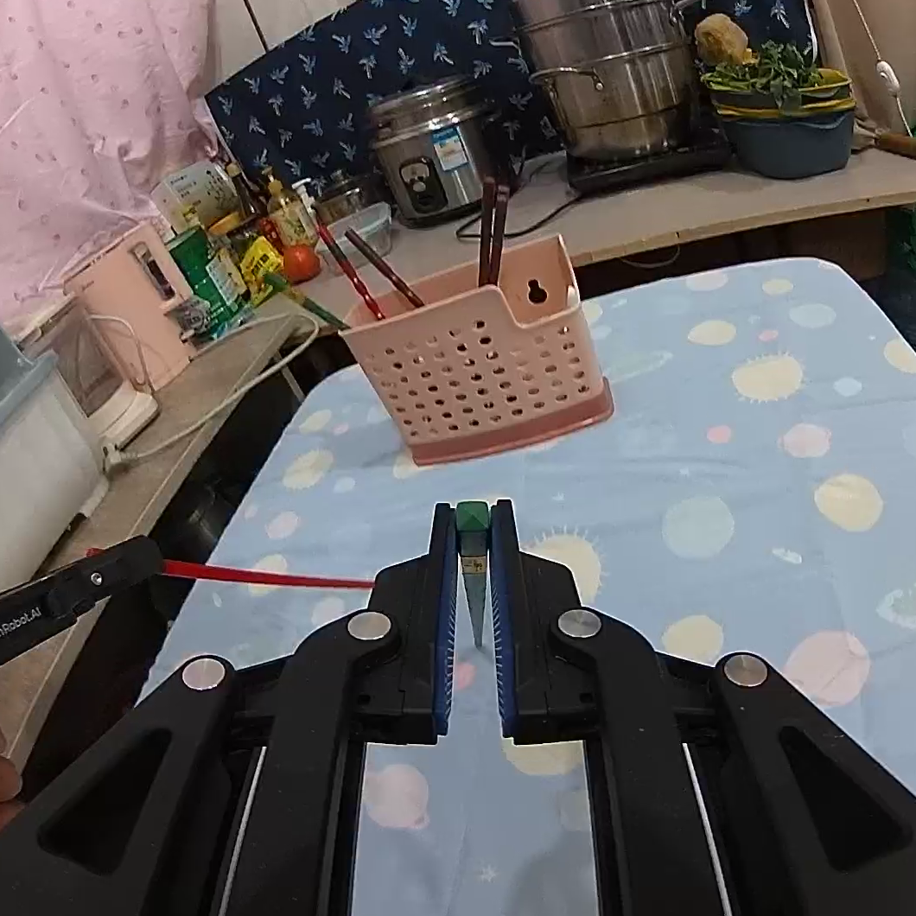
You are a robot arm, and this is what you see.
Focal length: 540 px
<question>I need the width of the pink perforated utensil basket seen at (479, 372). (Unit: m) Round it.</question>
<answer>Around 0.18 metres.</answer>
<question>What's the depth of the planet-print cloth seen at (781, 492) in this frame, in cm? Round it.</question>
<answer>Around 30 centimetres.</answer>
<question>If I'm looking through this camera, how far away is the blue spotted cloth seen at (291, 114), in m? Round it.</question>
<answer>Around 1.15 metres.</answer>
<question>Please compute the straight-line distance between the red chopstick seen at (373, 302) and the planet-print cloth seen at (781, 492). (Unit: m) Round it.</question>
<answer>Around 0.35 metres.</answer>
